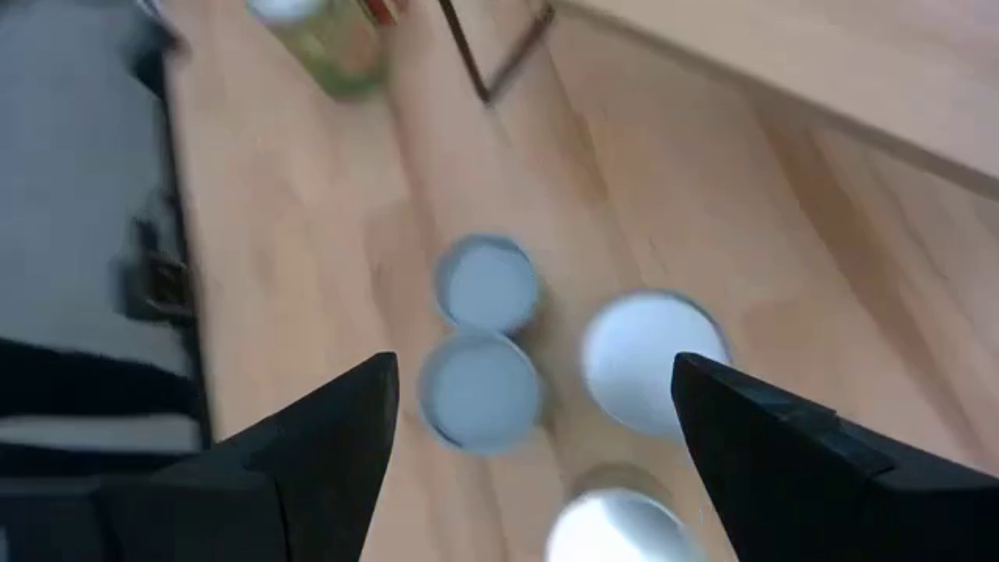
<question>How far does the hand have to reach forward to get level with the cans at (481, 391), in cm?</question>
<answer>13.0 centimeters.</answer>
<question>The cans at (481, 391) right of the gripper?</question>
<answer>No.</answer>
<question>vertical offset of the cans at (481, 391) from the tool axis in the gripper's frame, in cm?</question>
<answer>Down: 8.9 centimeters.</answer>
